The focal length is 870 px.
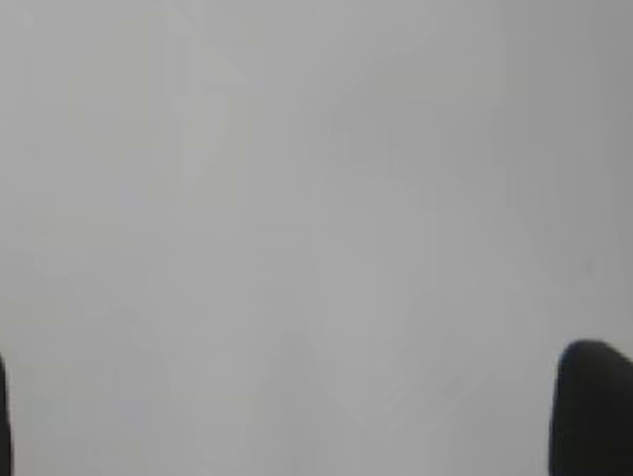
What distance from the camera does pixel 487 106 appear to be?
0.39m

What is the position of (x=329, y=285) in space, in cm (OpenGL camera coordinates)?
(0.5, -1.8, -34.2)

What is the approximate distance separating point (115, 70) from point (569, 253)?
0.675 feet

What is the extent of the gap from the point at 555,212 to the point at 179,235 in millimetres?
154

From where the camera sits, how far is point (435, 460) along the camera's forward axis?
0.32 meters

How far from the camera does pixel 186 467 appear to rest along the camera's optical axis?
0.30 meters

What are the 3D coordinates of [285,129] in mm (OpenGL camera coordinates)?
(-13, 46, -373)

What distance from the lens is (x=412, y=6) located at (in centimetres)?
41.4

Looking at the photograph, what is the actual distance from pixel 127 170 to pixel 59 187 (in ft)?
0.09

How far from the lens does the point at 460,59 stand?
0.40 metres

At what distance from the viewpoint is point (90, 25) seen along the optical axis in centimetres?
38.8

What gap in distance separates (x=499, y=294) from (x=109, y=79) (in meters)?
0.19

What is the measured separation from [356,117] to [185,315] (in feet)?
0.38

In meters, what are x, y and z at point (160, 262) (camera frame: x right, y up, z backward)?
(-0.060, -0.009, -0.337)

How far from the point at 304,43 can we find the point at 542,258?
0.14 m

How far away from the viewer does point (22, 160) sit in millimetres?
351

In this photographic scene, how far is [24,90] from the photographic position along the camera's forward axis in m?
0.37

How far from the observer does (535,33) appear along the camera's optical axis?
0.41 meters
